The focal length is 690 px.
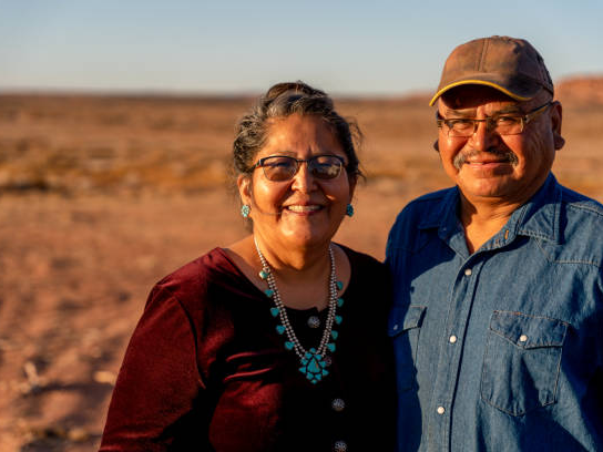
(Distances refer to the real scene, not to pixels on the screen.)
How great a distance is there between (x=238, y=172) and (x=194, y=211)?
1177cm

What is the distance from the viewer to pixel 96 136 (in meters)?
46.6

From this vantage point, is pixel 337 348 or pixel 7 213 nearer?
pixel 337 348

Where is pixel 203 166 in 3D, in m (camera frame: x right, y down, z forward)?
(-3.27, -1.98, 22.86)

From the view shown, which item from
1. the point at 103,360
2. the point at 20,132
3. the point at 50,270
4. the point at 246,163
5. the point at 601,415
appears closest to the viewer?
the point at 601,415

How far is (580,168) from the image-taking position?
78.9 feet

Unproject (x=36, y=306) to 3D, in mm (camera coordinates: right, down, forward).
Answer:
(-3004, 910, 7782)

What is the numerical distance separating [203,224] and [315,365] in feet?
34.8

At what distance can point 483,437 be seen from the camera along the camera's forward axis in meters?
2.38

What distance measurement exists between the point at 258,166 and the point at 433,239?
31.7 inches

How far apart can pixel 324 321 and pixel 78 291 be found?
21.0ft

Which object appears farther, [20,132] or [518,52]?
[20,132]

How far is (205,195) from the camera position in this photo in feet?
55.4

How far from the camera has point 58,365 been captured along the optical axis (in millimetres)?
6041

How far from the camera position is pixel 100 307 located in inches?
309

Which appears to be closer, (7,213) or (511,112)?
(511,112)

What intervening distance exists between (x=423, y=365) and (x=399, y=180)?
58.2 ft

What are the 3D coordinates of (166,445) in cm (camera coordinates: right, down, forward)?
(-48, 79, 246)

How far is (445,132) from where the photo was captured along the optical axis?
270cm

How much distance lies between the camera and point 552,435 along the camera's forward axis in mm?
2300

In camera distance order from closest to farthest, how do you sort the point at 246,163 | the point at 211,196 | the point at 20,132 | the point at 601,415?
1. the point at 601,415
2. the point at 246,163
3. the point at 211,196
4. the point at 20,132

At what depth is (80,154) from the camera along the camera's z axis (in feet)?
92.7

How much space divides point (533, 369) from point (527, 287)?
0.28 meters
